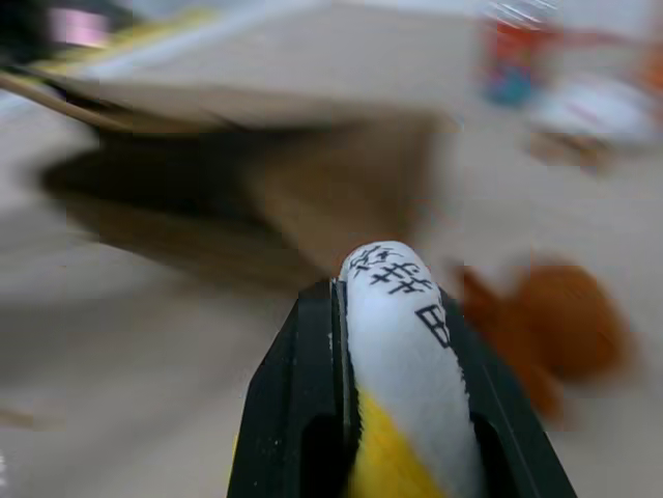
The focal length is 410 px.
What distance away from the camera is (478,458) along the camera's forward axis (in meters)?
0.059

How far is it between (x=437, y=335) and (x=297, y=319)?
0.024 metres

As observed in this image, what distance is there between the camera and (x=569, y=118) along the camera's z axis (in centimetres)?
32.9

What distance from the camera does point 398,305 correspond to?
2.56 inches

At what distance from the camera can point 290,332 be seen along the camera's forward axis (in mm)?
72

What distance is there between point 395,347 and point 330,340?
11 mm

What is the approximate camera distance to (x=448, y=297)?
3.07 inches

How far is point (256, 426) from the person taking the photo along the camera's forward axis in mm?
58

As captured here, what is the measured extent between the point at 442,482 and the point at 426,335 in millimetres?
20

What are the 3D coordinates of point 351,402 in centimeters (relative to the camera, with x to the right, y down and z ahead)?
(0.4, 2.2, 6.0)

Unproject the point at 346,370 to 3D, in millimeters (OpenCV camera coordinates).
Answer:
(3, 19, 63)

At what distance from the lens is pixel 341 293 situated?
3.06 inches

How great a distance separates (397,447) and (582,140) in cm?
33.8

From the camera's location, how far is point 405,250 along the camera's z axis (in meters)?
0.082

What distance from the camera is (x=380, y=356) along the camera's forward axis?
2.40 inches

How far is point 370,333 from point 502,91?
383 mm

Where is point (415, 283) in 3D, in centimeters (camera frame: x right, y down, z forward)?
(1.6, 0.6, 7.1)

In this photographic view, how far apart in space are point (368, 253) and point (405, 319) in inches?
0.87
